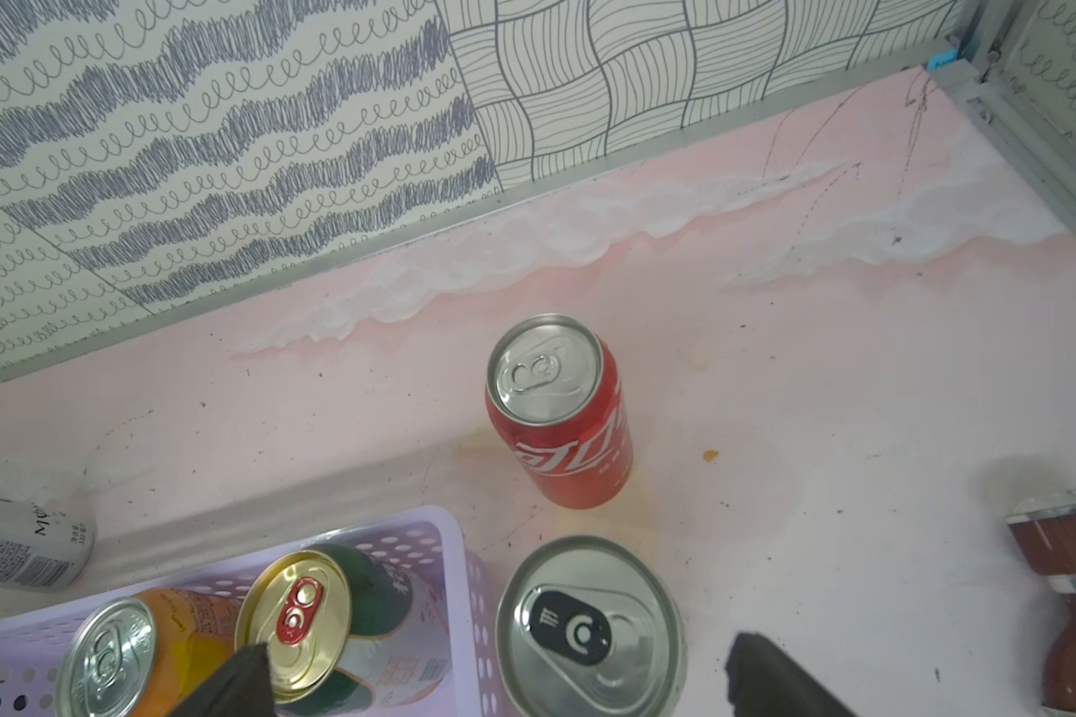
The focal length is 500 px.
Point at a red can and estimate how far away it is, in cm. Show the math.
Position in the image: (556, 383)
Edges: (493, 424), (621, 401)
Size in the image = √((621 − 493)² + (424 − 401)²) = 130 px
Physical size ≈ 5.9 cm
Distance from the camera = focal length × physical size ÷ size in the image = 500 × 5.9 ÷ 130 = 22.7 cm
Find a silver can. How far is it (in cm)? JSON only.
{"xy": [30, 542], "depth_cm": 37.1}
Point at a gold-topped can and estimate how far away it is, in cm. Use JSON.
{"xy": [348, 619], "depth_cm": 20.4}
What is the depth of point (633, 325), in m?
0.354
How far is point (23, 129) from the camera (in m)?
0.382
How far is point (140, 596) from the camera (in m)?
0.240
